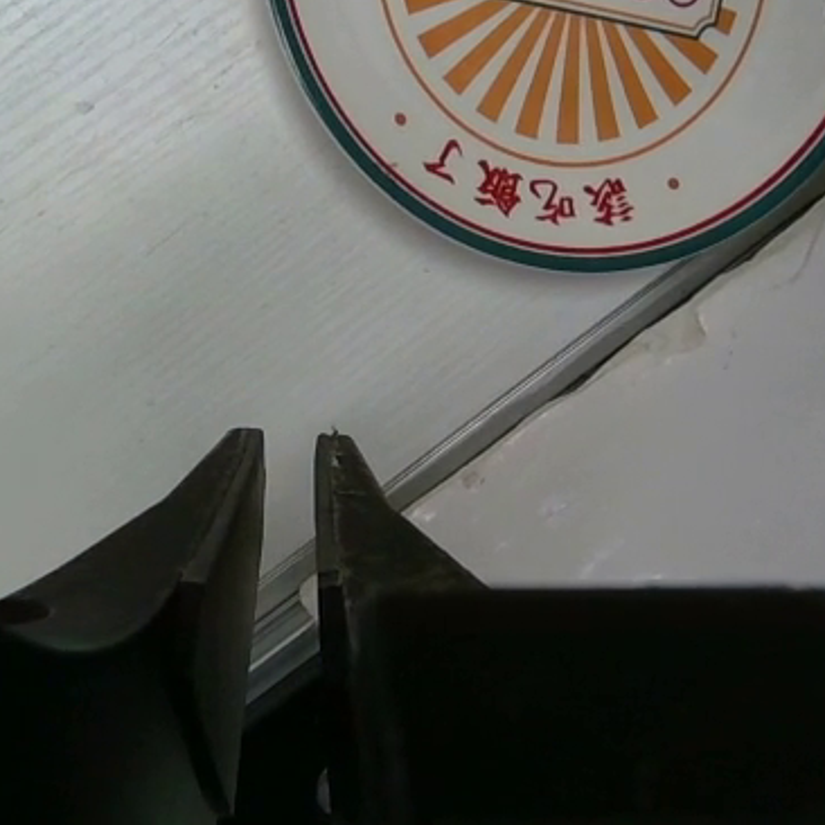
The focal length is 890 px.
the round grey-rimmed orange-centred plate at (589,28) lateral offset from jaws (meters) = 0.077 to the right
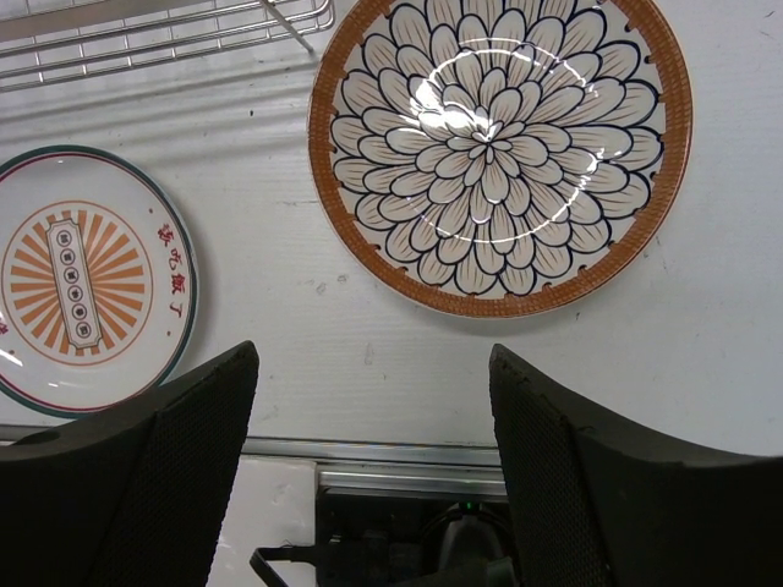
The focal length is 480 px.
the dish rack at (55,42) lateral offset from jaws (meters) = 0.220 to the left
